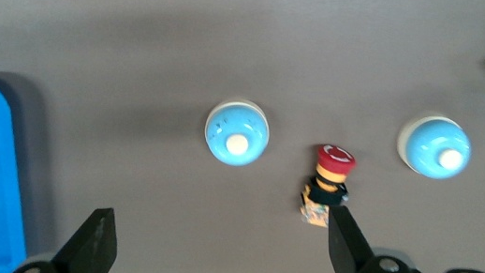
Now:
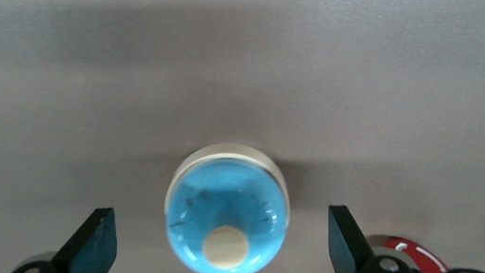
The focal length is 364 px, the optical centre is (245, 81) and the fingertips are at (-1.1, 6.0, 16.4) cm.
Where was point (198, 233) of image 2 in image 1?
[223, 138]
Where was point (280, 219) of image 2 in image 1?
[264, 133]
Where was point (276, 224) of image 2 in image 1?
[262, 135]
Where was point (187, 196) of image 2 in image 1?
[217, 122]
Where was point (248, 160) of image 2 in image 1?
[248, 106]
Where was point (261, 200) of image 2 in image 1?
[254, 125]
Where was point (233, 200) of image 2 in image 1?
[240, 124]
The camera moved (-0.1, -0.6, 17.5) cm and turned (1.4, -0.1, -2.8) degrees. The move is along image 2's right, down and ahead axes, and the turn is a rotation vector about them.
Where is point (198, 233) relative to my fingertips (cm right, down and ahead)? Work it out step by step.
Same point in image 1: (223, 138)
Lens distortion: small
With the camera's turn undone = (223, 138) rotated by (-1.4, 0.1, 2.8) degrees = (221, 146)
Shift in y = 146 − 233 = -87 px
Pixels from centre = 146 − 81 = 65 px
Depth = (focal length × move down − pixels from centre × move ahead) ÷ shift = (364 × (-0.6) − 65 × 17.5) ÷ (-87) = (-218.4 − 1137.5) ÷ (-87) = -1355.9 ÷ (-87) = 15.6 cm
Right of the camera = (x − centre x) × depth ÷ focal length = (198 − 245) × 15.6 ÷ 364 = -2.0 cm
Down from the camera = (y − centre y) × depth ÷ focal length = (233 − 81) × 15.6 ÷ 364 = 6.5 cm
Offset = (right, down, depth) − fingertips = (-2.0, 6.5, 15.6) − (-1.1, 6.0, 16.4) = (-0.9, 0.5, -0.8) cm
Is that point where the fingertips would close? yes
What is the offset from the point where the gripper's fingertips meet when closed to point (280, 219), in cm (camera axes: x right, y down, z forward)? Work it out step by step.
Same point in image 1: (264, 133)
Lens distortion: small
With the camera's turn undone = (264, 133) rotated by (-1.4, 0.1, 2.8) degrees = (262, 143)
Shift in y = 143 − 219 = -76 px
Pixels from centre = 143 − 81 = 62 px
Depth = (focal length × move down − pixels from centre × move ahead) ÷ shift = (364 × (-0.6) − 62 × 17.5) ÷ (-76) = (-218.4 − 1085) ÷ (-76) = -1303.4 ÷ (-76) = 17.2 cm
Right of the camera = (x − centre x) × depth ÷ focal length = (280 − 245) × 17.2 ÷ 364 = 1.7 cm
Down from the camera = (y − centre y) × depth ÷ focal length = (219 − 81) × 17.2 ÷ 364 = 6.5 cm
Offset = (right, down, depth) − fingertips = (1.7, 6.5, 17.2) − (-1.1, 6.0, 16.4) = (2.8, 0.5, 0.8) cm
Is that point where the fingertips would close? maybe
